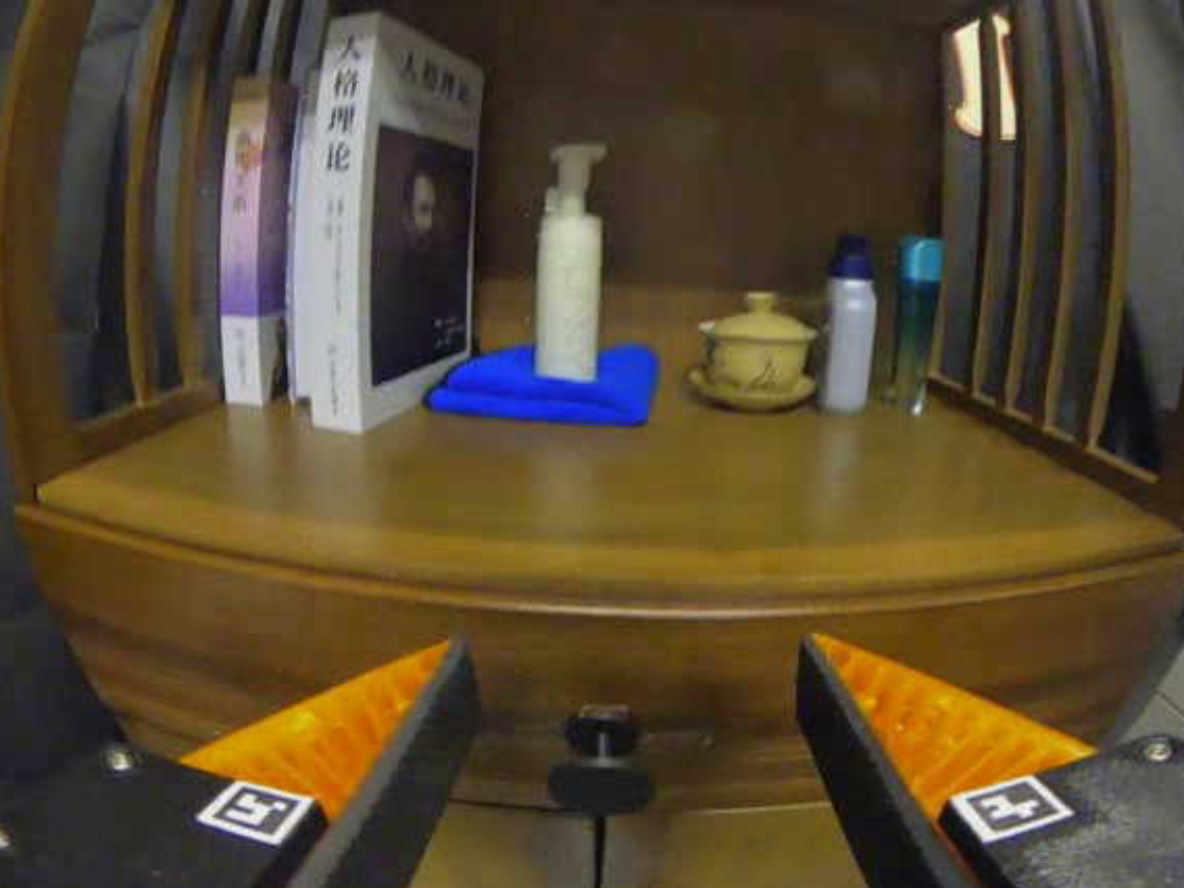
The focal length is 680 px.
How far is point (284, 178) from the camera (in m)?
0.384
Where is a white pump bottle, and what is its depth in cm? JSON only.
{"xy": [570, 267], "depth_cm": 44.8}
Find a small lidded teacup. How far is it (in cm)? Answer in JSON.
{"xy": [757, 351], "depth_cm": 44.3}
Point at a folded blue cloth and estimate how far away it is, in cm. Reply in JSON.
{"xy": [545, 386], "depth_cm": 42.1}
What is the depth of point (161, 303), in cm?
33.3
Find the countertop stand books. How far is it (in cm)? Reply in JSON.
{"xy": [386, 219], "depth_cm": 36.5}
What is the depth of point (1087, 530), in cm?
25.6
